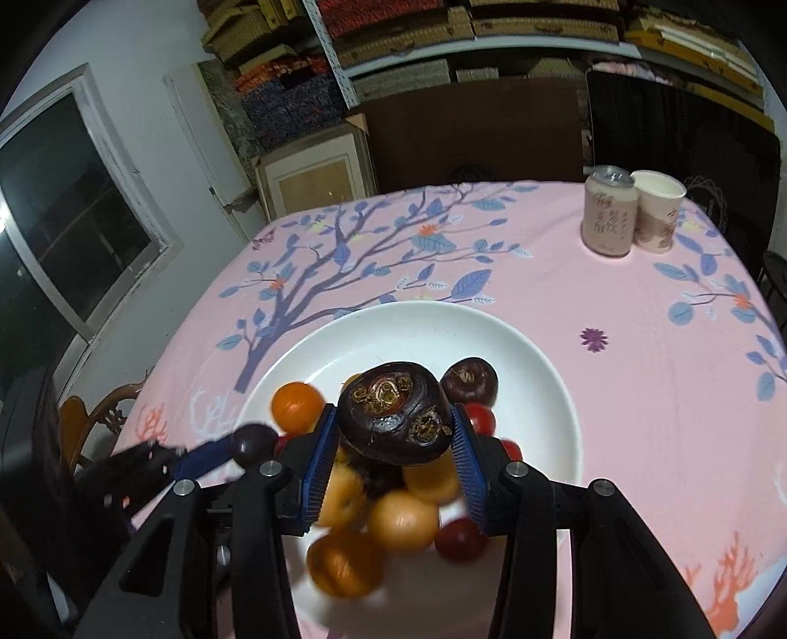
If y increases upward from the bottom of the image, is the y of the orange at pixel (296, 404) minus the y of the red cherry tomato at pixel (460, 542) positive or negative? positive
If the orange at pixel (296, 404) and the red cherry tomato at pixel (460, 542) traded places, would the red cherry tomato at pixel (460, 542) end up to the right or left of the orange at pixel (296, 404)? left
Suppose the red cherry tomato at pixel (460, 542) and the orange at pixel (296, 404) switched positions. On which side of the orange at pixel (296, 404) would the red cherry tomato at pixel (460, 542) then be, left or right? left
